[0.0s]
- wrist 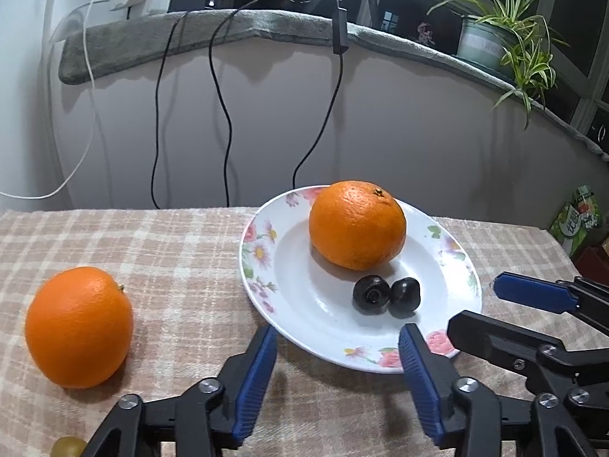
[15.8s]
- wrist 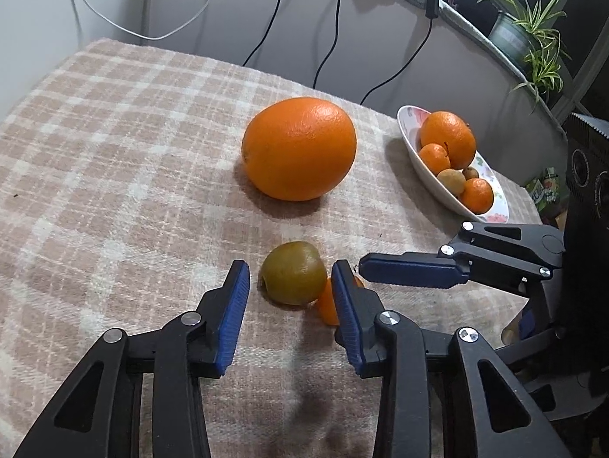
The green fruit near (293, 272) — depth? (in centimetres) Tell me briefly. Roughly 12.1 centimetres.
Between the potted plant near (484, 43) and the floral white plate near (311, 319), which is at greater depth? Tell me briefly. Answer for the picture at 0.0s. Probably the potted plant.
